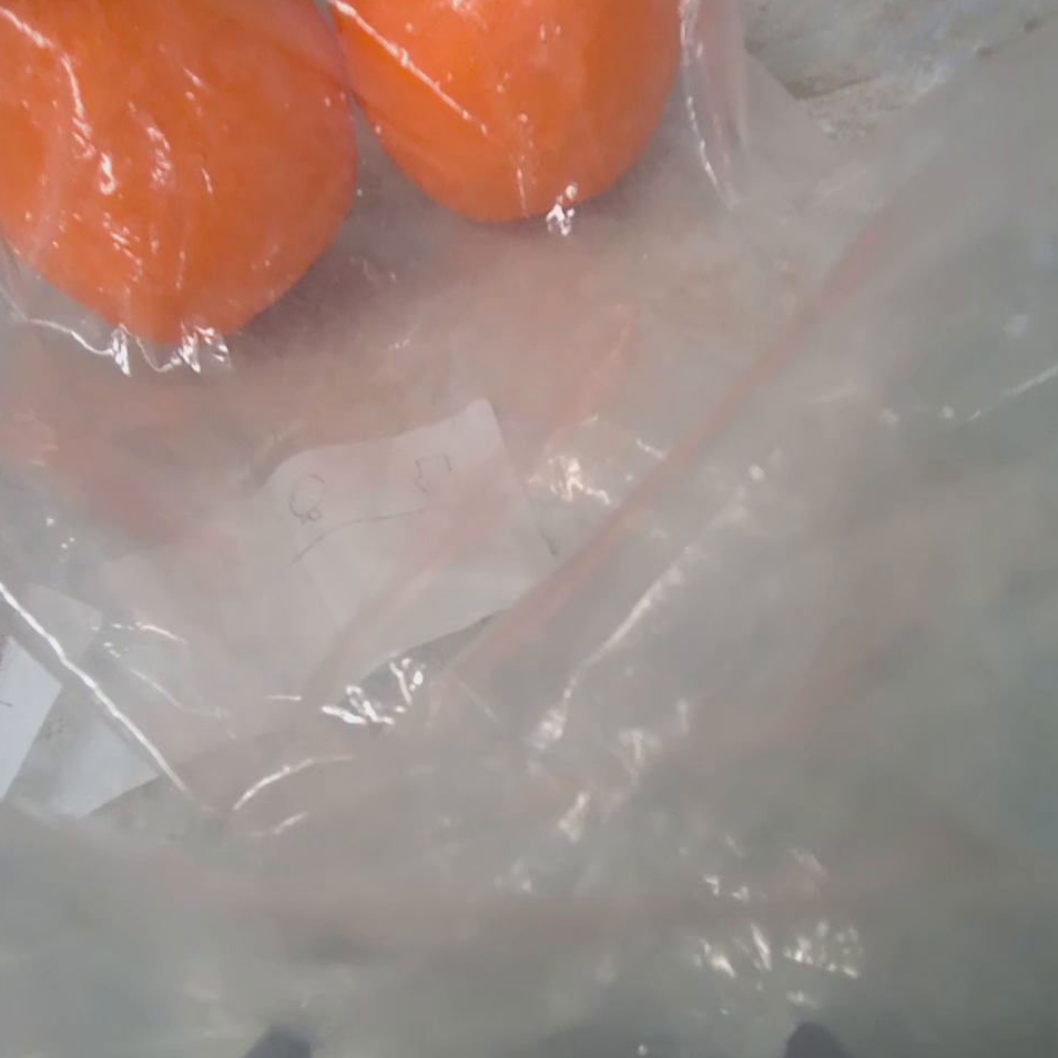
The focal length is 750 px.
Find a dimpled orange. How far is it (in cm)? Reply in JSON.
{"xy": [502, 28], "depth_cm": 13.1}
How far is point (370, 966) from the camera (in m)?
0.124
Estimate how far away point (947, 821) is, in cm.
11.4
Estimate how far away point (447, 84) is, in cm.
13.7
